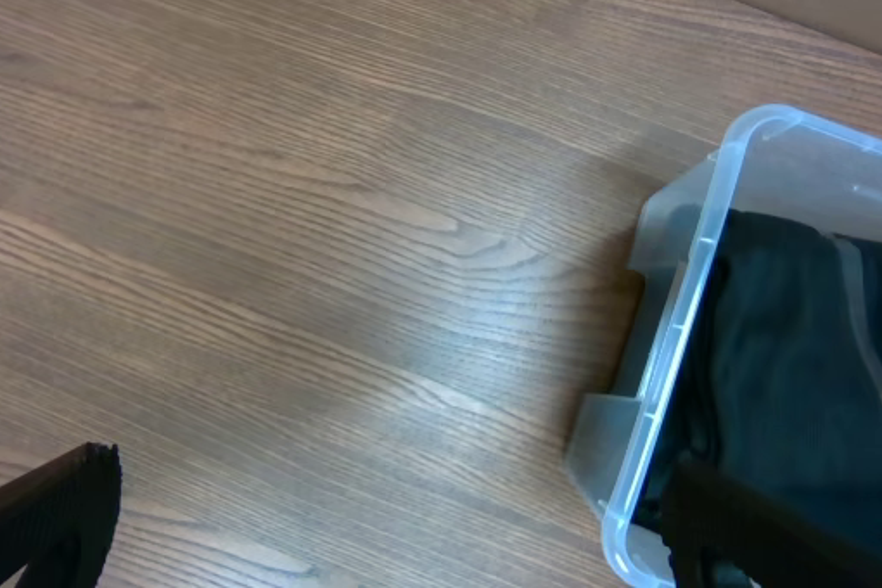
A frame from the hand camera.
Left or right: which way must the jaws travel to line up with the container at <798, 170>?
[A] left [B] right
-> B
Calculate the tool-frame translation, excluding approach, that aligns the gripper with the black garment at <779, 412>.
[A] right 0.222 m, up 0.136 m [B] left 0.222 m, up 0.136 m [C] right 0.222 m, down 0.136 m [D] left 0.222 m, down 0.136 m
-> C
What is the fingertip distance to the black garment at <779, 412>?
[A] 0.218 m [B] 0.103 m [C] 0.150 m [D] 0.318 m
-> D
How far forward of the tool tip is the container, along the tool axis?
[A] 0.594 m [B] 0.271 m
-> B
